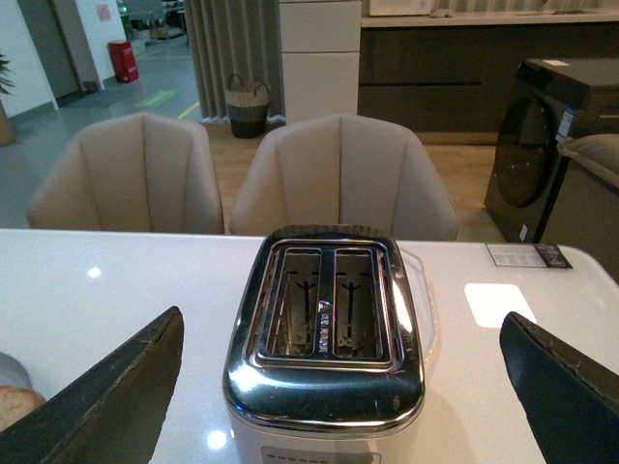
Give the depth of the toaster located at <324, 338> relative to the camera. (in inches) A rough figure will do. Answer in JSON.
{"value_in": 12}

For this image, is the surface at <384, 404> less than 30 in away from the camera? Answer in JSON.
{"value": true}

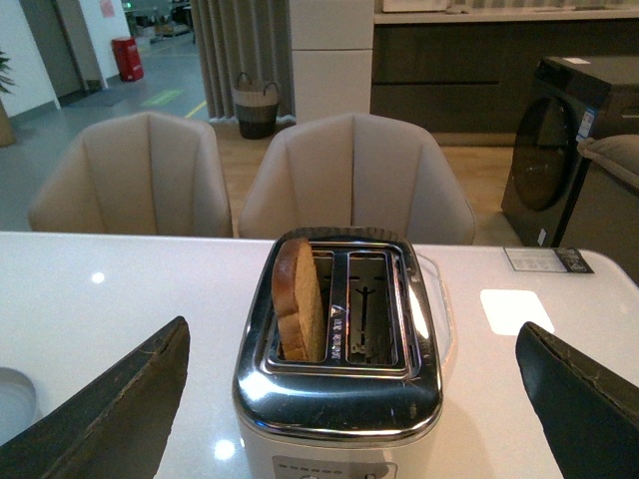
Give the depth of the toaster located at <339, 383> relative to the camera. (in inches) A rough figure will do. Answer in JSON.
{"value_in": 11}

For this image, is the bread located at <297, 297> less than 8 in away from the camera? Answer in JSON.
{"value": false}

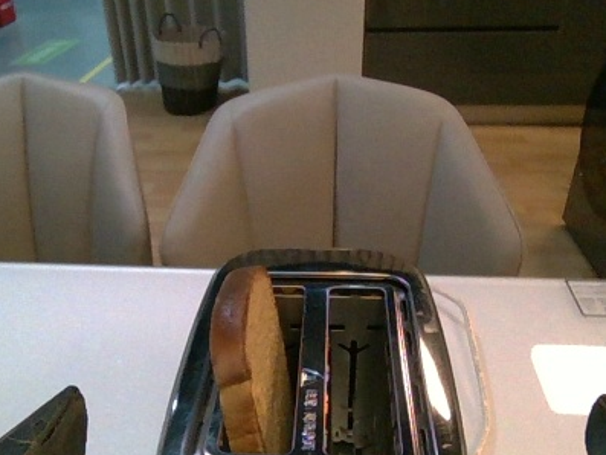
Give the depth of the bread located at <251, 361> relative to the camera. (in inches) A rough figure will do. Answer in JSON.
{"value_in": 12}

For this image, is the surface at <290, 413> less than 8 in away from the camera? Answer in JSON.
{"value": false}

